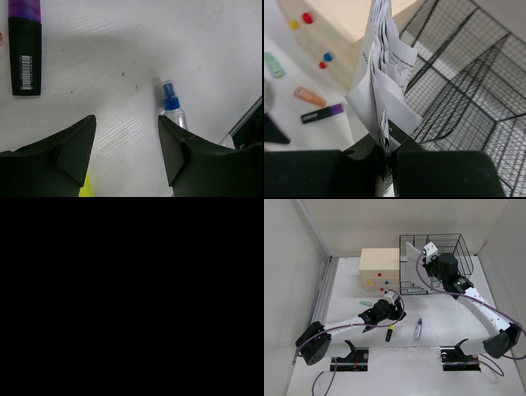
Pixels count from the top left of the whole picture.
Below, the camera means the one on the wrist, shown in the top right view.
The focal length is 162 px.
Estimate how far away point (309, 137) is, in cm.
40.1
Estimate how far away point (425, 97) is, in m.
0.522
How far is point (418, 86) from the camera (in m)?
0.527
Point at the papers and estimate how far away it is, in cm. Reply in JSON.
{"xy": [386, 78], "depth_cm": 8.5}
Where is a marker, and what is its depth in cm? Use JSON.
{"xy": [319, 114], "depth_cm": 41.3}
